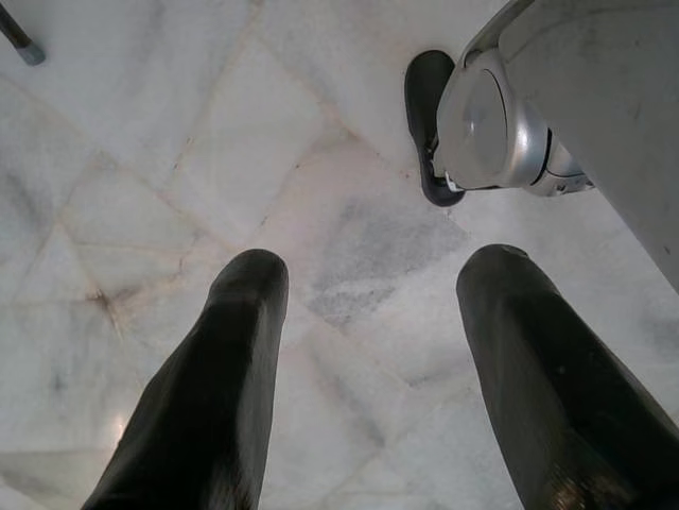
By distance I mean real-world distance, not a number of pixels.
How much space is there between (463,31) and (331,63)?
16.5 centimetres

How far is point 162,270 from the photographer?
2.162 feet

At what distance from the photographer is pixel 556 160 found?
229mm

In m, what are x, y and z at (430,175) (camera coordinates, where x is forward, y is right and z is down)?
(0.561, 0.116, -0.107)

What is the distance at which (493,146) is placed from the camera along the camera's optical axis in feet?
0.822

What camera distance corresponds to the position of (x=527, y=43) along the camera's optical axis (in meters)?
0.184

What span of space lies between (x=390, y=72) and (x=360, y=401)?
1.638 feet

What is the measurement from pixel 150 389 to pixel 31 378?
88.7cm

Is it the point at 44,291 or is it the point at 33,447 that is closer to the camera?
the point at 44,291

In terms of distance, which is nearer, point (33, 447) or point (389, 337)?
point (389, 337)

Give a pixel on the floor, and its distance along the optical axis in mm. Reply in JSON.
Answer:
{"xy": [159, 159], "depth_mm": 603}

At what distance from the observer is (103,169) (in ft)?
2.016

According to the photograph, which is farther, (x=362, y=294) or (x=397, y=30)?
(x=362, y=294)

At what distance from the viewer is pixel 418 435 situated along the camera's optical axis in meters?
0.718

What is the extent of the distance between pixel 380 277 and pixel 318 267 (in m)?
0.092

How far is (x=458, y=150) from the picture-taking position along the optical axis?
0.335 meters

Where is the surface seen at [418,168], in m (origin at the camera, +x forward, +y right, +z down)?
(0.580, 0.104, -0.121)

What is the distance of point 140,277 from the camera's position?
0.667m
